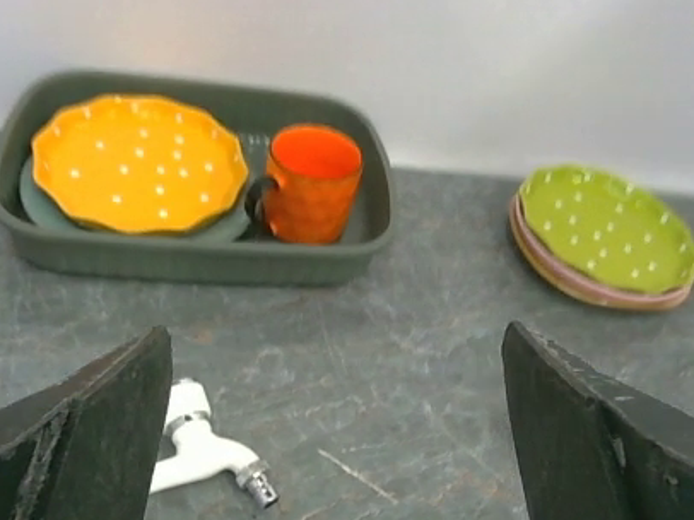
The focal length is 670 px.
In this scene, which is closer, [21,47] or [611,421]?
[611,421]

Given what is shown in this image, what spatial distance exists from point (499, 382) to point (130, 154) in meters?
0.406

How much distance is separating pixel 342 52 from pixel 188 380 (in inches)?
15.96

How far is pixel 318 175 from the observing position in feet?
2.051

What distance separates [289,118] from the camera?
2.424ft

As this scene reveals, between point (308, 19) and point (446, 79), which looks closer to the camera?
point (308, 19)

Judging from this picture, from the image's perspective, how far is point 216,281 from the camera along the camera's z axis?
0.586 meters

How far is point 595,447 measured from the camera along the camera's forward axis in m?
0.099

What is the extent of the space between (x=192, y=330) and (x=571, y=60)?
51.6 cm

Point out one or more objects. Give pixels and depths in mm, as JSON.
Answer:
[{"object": "white faucet", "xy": [199, 454], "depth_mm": 446}]

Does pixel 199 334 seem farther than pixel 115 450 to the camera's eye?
Yes

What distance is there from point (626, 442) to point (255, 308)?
19.82 inches

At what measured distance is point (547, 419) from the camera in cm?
12.0

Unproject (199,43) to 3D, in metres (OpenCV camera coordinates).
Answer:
(-0.153, -0.223, 0.690)

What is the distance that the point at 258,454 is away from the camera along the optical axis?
48.1cm

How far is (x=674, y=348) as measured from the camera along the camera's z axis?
0.653 m

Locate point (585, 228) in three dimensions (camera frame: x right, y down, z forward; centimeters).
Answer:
(25.2, -3.3, 71.0)

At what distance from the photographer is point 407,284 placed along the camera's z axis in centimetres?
64.2
